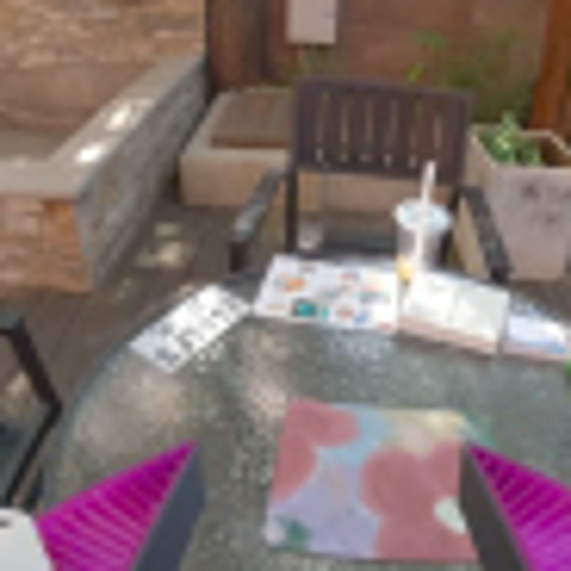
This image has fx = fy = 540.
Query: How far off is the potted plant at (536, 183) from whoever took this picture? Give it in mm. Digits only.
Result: 1800
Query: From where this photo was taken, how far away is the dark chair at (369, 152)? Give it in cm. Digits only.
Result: 143.9
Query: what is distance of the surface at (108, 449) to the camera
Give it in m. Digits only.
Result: 0.598
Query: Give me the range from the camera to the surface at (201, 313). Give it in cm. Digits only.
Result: 79.8
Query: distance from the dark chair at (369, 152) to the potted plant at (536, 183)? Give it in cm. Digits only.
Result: 77.2
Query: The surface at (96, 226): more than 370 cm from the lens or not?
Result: Nope
